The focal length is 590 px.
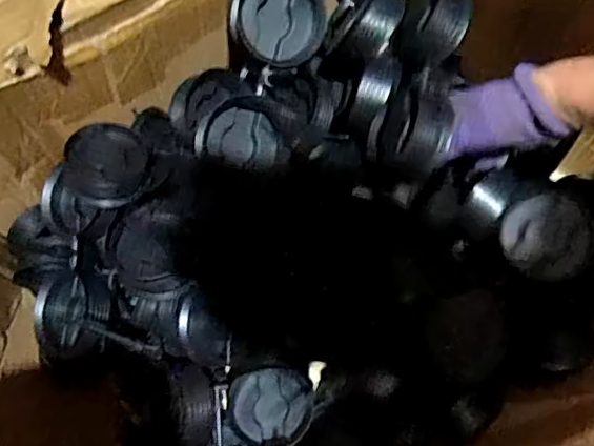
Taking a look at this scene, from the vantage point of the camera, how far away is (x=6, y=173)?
0.522 metres

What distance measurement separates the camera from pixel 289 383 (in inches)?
21.09

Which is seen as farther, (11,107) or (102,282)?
(102,282)

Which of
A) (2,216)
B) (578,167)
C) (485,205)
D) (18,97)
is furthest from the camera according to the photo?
(578,167)

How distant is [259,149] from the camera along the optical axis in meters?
0.491

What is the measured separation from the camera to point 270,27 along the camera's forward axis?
0.484m

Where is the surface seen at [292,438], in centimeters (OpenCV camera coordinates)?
(-0.4, 18.8, 51.3)

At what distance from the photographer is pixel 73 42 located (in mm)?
444

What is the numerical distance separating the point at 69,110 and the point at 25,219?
15.0 centimetres

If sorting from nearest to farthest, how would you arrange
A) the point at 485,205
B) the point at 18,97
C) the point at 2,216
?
the point at 18,97 < the point at 485,205 < the point at 2,216

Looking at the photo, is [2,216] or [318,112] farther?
[2,216]

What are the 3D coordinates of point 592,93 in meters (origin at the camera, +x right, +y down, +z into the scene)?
(0.196, -0.086, 0.388)

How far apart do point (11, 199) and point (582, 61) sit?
0.501 meters

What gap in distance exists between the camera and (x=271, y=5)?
0.484m

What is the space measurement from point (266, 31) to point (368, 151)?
0.431 ft

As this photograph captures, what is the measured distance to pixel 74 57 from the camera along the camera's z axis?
45.2 centimetres

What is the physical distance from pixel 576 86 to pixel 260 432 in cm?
38.1

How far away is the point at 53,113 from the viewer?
491mm

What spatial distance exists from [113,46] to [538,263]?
14.92 inches

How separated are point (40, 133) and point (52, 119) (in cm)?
1.6

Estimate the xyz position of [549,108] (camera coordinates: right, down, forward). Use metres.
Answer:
(0.181, -0.082, 0.419)

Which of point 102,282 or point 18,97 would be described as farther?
point 102,282

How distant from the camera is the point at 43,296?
0.521 m
